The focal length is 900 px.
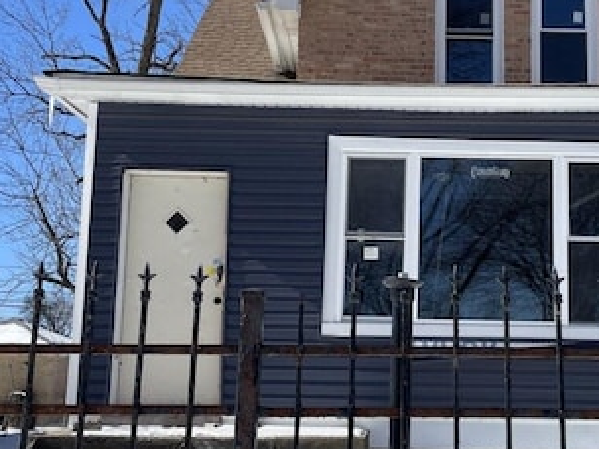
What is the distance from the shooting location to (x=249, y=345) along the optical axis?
3794 mm

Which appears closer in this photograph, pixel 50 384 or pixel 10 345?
pixel 10 345

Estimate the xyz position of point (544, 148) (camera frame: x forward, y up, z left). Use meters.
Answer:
(9.06, 0.78, -2.52)

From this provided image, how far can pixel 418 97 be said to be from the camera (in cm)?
911

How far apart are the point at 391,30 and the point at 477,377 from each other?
4.39 metres

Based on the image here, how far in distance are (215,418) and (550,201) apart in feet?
13.0

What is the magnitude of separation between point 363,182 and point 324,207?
506 millimetres

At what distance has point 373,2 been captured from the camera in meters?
10.9

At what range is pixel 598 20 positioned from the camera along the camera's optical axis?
1052 centimetres

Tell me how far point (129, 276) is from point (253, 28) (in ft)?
19.8

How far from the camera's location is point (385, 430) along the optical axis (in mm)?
8536

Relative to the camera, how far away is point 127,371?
9.45m

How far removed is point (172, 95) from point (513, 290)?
13.1 feet

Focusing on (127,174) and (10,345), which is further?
(127,174)

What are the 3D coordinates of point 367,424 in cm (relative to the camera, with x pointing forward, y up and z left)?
(862, -191, -65)

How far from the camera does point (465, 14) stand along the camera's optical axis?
35.7ft

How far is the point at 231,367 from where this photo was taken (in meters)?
9.00

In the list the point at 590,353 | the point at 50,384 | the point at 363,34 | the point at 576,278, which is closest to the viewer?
the point at 590,353

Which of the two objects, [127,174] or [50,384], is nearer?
[127,174]

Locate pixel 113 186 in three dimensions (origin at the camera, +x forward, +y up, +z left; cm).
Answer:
(957, 40, 188)

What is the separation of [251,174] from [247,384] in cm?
577

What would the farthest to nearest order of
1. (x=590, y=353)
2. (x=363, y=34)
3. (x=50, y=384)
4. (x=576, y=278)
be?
(x=50, y=384) → (x=363, y=34) → (x=576, y=278) → (x=590, y=353)

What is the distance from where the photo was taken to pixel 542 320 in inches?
350
